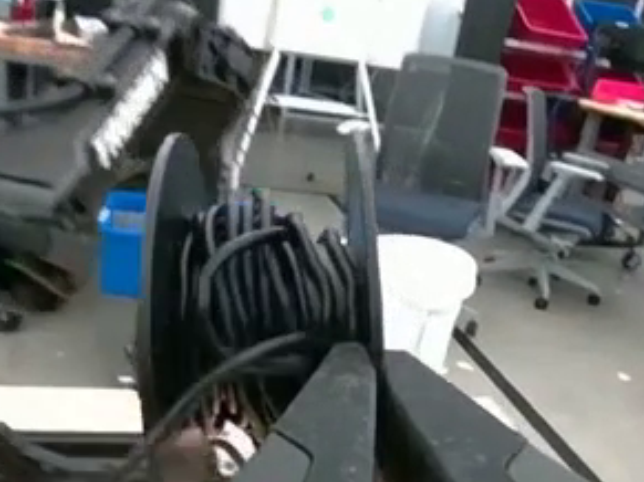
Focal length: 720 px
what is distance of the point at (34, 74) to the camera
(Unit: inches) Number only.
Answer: 91.6
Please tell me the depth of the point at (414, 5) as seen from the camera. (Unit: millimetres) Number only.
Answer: 5026
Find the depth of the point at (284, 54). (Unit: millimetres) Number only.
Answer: 5095
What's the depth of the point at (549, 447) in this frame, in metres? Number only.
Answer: 2.342
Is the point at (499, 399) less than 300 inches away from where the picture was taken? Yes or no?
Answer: Yes.
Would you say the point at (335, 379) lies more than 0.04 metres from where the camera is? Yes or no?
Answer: Yes.
